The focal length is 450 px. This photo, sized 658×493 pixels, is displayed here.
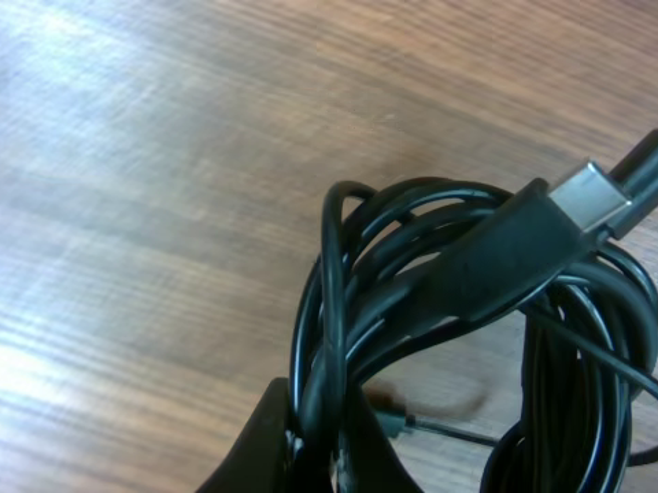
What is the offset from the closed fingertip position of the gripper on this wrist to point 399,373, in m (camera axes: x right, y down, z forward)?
(0.030, 0.014, 0.074)

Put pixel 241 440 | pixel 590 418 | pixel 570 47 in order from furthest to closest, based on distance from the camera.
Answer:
pixel 570 47, pixel 590 418, pixel 241 440

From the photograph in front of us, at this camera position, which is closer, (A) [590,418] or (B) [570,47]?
(A) [590,418]

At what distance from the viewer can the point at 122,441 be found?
0.163m

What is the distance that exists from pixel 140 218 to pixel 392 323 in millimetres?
95

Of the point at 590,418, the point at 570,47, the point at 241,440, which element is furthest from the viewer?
the point at 570,47

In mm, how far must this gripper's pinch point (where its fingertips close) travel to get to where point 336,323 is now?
20

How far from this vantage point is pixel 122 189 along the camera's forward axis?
0.148m

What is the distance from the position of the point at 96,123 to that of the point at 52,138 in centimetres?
1.5

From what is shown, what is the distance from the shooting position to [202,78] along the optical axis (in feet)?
0.475

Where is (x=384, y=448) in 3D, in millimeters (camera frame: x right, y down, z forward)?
(8, 29, 65)

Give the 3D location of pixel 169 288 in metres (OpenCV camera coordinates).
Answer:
(-0.056, 0.015, 0.155)

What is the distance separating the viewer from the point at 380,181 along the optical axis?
0.156 metres

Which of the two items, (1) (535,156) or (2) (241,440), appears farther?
(1) (535,156)

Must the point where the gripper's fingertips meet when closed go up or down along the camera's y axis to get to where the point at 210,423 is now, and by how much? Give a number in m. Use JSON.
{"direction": "down", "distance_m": 0.033}

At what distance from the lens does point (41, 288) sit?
0.150 metres

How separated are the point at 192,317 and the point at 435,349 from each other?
0.090 m

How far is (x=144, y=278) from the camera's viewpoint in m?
0.153

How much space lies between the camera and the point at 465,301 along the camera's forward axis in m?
0.110

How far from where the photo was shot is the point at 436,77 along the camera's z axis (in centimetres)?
15.2

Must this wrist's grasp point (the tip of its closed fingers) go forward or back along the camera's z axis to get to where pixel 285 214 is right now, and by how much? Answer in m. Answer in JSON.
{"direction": "forward", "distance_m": 0.060}

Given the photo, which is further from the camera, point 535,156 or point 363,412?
point 535,156

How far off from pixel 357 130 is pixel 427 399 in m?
0.104

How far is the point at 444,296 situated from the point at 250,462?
6.5 cm

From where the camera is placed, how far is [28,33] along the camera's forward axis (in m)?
0.137

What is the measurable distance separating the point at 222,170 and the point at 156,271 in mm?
42

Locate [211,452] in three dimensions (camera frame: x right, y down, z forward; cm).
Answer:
(-4.5, 7.8, 16.7)
